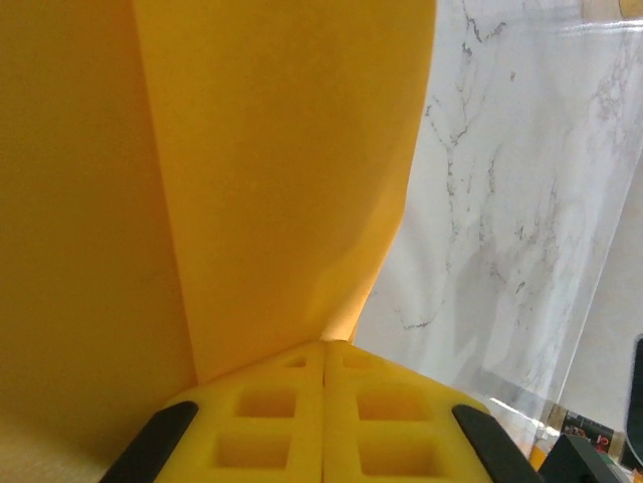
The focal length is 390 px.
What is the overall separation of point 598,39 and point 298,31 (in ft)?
0.753

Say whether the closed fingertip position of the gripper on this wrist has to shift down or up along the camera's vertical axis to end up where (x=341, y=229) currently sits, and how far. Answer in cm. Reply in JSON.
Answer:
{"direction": "up", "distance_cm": 3.2}

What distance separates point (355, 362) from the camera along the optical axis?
0.263ft

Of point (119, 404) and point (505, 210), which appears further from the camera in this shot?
point (505, 210)

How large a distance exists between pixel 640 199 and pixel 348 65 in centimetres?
65.1

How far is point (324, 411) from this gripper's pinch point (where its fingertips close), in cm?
3.3

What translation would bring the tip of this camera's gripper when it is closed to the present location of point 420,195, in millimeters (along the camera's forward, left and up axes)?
(18, -28, 42)

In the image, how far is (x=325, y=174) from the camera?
3.07 inches

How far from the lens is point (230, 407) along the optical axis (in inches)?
2.56

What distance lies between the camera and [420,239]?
0.392ft

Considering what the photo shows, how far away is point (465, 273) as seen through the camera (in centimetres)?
15.5

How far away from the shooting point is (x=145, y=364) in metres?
0.061

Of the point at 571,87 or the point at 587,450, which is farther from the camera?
the point at 571,87

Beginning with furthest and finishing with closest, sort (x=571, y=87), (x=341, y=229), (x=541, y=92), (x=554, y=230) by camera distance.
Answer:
(x=554, y=230) > (x=571, y=87) > (x=541, y=92) > (x=341, y=229)

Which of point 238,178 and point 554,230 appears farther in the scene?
point 554,230

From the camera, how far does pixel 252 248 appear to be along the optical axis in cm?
7.0

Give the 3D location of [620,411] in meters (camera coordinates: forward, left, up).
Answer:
(0.549, -0.423, -0.241)

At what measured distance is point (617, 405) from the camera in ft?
1.810

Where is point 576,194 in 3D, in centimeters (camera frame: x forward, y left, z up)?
(27.4, -18.0, 3.2)

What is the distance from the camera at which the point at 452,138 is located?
0.388 feet

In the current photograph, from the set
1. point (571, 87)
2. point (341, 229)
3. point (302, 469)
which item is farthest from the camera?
point (571, 87)

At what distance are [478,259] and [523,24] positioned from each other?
0.285 ft

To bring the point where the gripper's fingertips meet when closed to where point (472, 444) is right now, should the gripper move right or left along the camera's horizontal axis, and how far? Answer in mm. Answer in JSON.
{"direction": "right", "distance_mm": 20}

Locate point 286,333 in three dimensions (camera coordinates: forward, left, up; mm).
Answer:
(84, 7, -20)

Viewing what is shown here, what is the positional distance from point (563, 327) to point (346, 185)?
0.404 meters

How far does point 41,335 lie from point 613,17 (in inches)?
11.96

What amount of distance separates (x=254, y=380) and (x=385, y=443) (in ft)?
0.084
